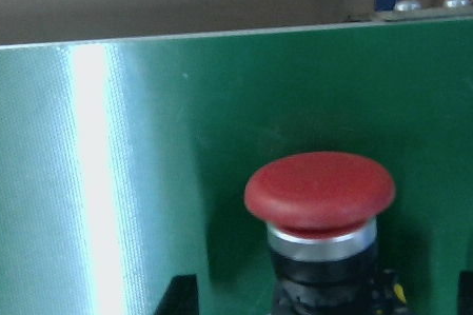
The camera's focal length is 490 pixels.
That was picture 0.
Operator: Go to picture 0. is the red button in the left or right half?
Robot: right
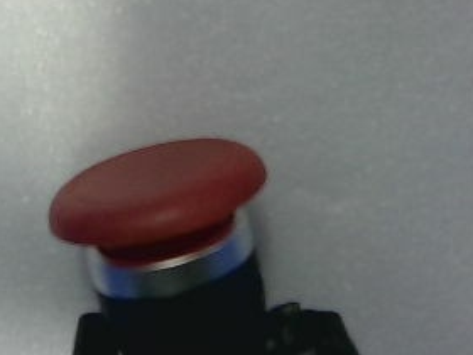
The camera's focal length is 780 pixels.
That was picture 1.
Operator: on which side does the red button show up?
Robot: left
